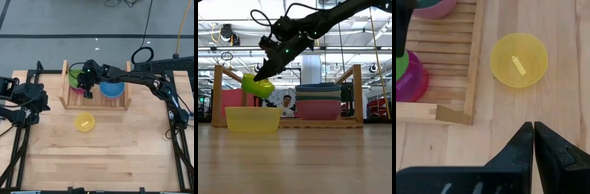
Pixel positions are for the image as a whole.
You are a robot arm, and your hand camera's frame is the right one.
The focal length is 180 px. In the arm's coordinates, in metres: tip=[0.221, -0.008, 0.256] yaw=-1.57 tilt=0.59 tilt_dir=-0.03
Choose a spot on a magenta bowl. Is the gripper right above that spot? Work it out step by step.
Magenta bowl: pixel (402, 84)
Where the gripper would land: (521, 137)
Error right in the image ≈ -0.245 m
Error up in the image ≈ 0.105 m
Image right, in the arm's axes = (cos(yaw), sin(yaw)) = (cos(-1.57), sin(-1.57)) = (0.001, -1.000)
Image up, in the arm's axes = (-sin(yaw), cos(yaw)) = (1.000, 0.001)
Move = error right · image right + error up · image up = -0.245 · (0.001, -1.000) + 0.105 · (1.000, 0.001) = (0.105, 0.245) m
Goal = tip + move = (0.221, -0.008) + (0.105, 0.245) = (0.326, 0.237) m
Length of the move = √(0.105² + 0.245²) = 0.267 m
Lined up (within 0.02 m)? 0.267 ≥ 0.02, so no
